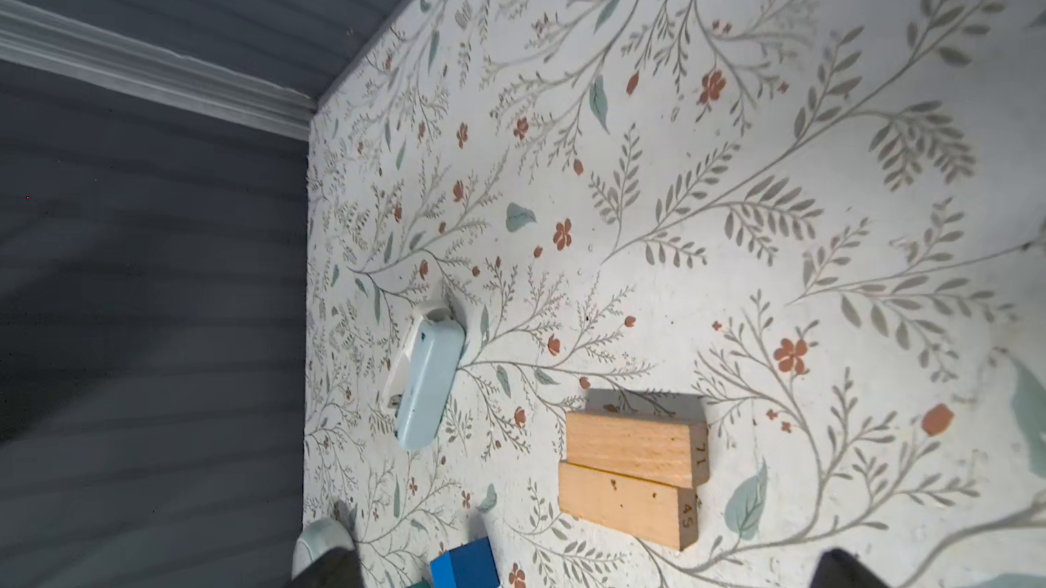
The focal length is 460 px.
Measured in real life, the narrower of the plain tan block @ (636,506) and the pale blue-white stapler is the plain tan block.
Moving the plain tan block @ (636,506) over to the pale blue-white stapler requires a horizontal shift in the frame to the left.
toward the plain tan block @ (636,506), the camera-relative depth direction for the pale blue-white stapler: closer
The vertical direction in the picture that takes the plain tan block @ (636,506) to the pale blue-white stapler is up.
